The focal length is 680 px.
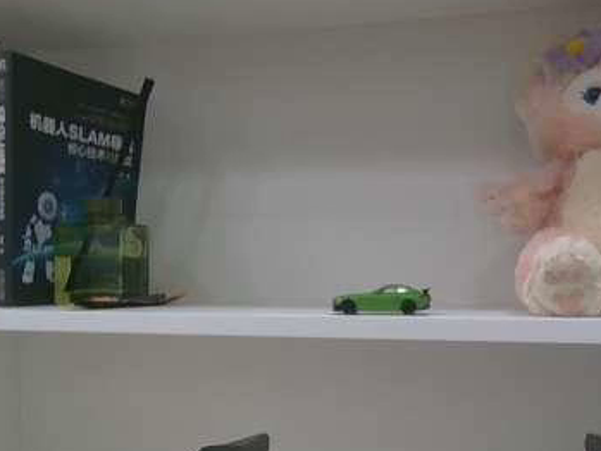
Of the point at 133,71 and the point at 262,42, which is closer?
the point at 262,42

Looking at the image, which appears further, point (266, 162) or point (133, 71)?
point (133, 71)

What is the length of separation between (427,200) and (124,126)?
1.250ft

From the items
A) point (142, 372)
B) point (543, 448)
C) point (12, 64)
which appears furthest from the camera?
point (142, 372)

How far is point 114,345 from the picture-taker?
89.3 centimetres

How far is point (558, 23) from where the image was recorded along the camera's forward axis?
722 millimetres

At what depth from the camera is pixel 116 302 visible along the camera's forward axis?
698mm

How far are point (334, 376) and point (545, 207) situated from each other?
0.33 m

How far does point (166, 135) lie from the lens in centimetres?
88.7

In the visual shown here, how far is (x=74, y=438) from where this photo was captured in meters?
0.91

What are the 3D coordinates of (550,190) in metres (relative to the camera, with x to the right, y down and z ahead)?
(0.227, -0.033, 0.600)

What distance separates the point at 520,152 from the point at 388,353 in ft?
0.88

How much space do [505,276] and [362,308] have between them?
0.24 metres

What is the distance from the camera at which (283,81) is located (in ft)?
2.73

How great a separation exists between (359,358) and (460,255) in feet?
0.55

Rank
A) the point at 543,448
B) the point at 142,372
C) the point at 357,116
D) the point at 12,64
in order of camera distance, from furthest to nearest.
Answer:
the point at 142,372 → the point at 357,116 → the point at 12,64 → the point at 543,448

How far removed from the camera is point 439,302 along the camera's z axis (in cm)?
74.4

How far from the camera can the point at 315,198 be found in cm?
80.9

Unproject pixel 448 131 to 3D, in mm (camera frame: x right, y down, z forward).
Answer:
(167, -104, 758)

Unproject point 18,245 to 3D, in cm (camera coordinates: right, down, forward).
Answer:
(-28.4, 2.3, 73.5)

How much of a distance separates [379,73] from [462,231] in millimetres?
206

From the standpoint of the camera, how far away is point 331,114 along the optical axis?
809 millimetres

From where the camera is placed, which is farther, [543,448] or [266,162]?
[266,162]
